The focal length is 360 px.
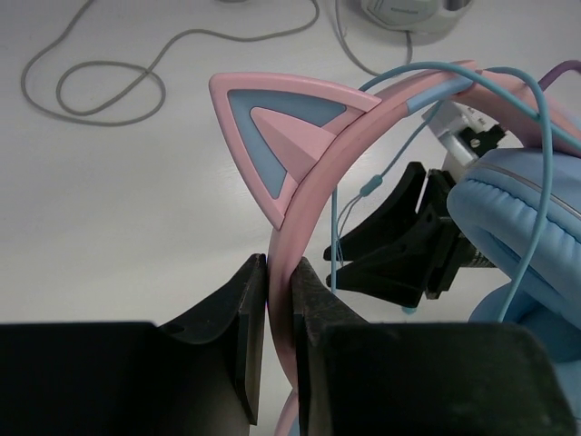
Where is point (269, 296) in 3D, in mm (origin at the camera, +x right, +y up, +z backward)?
(-9, -26, -128)

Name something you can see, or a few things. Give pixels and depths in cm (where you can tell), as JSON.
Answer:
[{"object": "fat blue cup", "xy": [517, 218], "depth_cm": 12.3}, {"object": "pink band", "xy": [318, 173]}]

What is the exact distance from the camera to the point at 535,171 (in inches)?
4.82

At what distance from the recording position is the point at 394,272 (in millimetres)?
306

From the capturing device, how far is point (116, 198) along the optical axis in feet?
1.436

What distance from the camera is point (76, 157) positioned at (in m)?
0.435

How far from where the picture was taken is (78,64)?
17.71 inches

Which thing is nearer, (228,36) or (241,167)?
(241,167)

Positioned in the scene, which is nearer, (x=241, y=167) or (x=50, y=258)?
(x=241, y=167)

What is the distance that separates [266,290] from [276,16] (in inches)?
19.53

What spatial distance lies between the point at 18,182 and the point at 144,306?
0.211 metres

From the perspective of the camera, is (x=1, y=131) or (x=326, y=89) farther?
(x=1, y=131)

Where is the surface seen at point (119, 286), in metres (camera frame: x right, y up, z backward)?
(-0.209, -0.076, -0.425)

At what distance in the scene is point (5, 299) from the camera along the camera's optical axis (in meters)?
0.401

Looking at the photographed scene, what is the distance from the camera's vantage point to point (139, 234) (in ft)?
1.433

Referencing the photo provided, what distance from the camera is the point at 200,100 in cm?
47.3

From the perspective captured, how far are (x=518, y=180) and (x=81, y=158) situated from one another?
0.467 metres

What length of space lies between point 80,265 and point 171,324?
16.20 inches
